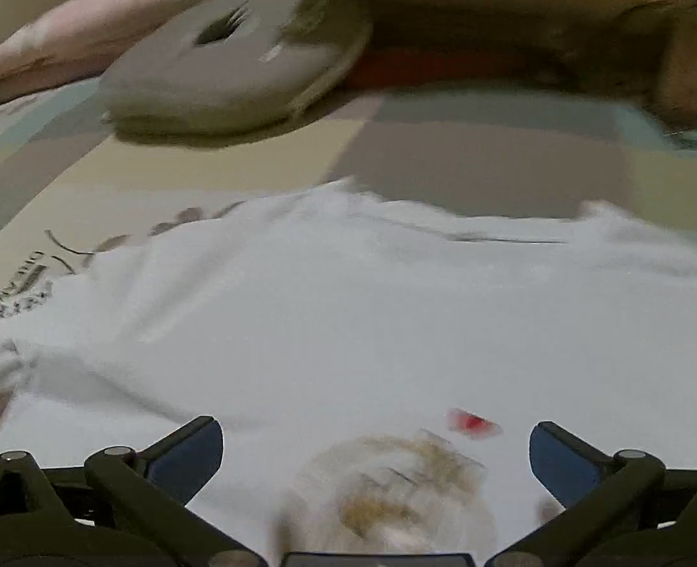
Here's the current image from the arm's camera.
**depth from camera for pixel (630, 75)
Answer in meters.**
0.452 meters from the camera.

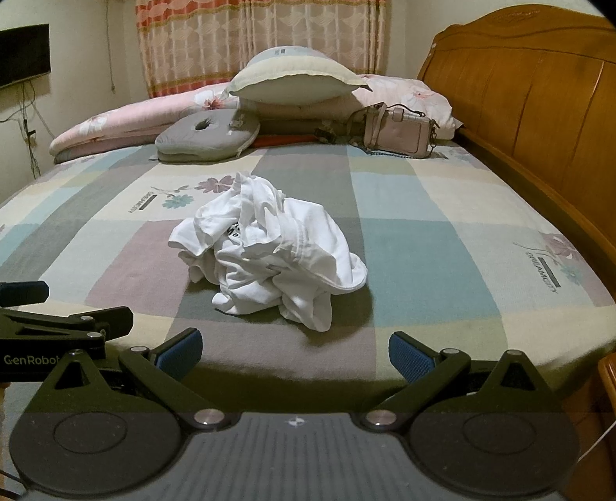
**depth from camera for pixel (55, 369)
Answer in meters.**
0.057 meters from the camera.

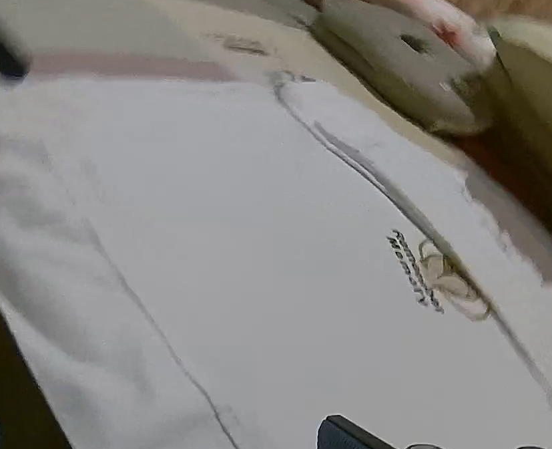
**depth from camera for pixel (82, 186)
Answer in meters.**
0.223 meters from the camera.

